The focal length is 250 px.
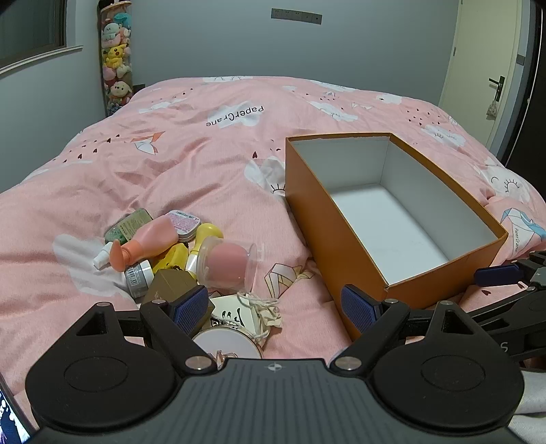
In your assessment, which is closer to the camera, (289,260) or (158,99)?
(289,260)

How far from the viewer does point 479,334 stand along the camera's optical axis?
0.195ft

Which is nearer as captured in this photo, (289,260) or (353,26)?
(289,260)

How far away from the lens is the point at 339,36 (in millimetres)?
1706

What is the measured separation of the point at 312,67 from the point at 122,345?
237.9cm

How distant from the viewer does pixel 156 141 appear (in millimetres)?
529

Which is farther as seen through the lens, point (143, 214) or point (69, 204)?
point (143, 214)

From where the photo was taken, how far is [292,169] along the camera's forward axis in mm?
381

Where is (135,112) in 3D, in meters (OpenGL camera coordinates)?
(-0.450, 0.377, -0.682)

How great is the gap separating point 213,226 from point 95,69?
84.34 inches

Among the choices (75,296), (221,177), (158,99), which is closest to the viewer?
(75,296)

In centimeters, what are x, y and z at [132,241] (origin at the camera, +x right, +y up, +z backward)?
(-17.0, -1.6, -27.3)

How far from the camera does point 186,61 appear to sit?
173.4 centimetres

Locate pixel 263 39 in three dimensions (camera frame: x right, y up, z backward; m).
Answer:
(-0.084, 1.572, -1.699)

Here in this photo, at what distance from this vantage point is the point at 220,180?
16.71 inches

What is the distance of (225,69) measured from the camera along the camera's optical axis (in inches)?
72.80

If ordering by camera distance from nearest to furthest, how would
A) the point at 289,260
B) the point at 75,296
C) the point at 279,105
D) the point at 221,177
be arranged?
1. the point at 75,296
2. the point at 289,260
3. the point at 221,177
4. the point at 279,105

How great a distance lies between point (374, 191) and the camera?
1.586 ft

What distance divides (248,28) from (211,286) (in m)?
2.168

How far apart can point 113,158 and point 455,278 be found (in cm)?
59.0

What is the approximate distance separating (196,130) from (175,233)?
42.2cm

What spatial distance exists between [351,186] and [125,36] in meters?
2.151

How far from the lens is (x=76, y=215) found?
25.6cm
